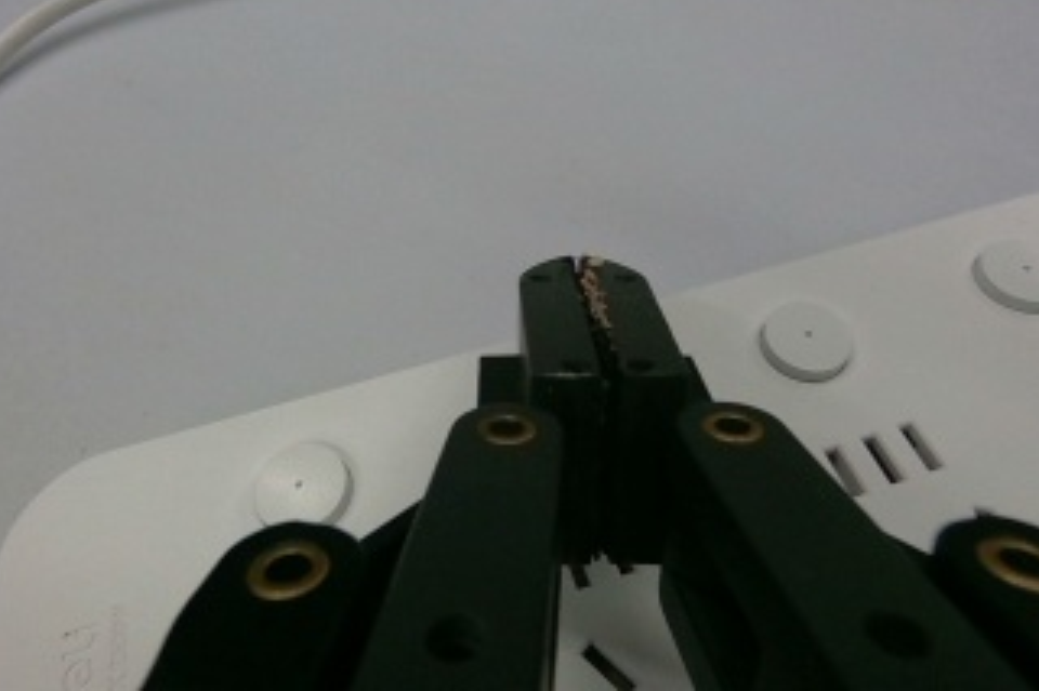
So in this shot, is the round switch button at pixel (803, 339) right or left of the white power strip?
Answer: left
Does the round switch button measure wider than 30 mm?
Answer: no
